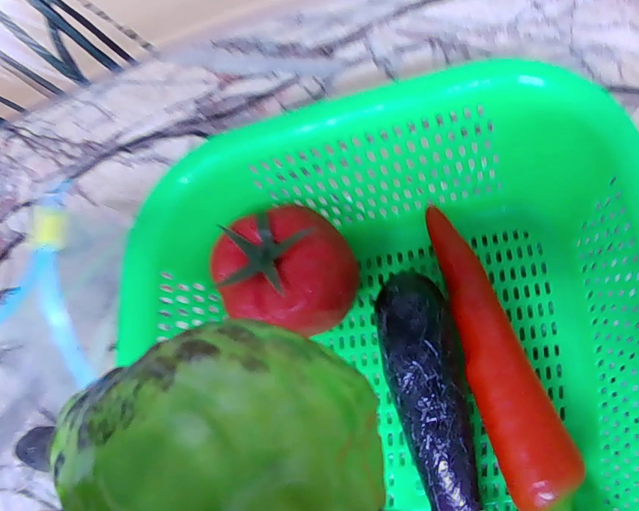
Query: Let me know the depth of the point at (524, 244). Measure in centimeters. Roughly is fine.
Result: 27
Query: depth from camera for the point at (182, 295)
Measure in centimeters. Roughly is fine.
Result: 28
Query: Give the depth of the point at (432, 444) relative to the camera. Measure in centimeters. Roughly is fine.
Result: 22
Query: More than 20 cm between the camera and the point at (129, 19)?
Result: Yes
Query: Find which of the point at (551, 352) and the point at (173, 1) lies farther from the camera.
Result: point at (173, 1)
Query: Not the pixel distance, the real one: how far is the point at (173, 1) from the point at (182, 295)? Measure in centimeters. Roughly is fine.
Result: 32
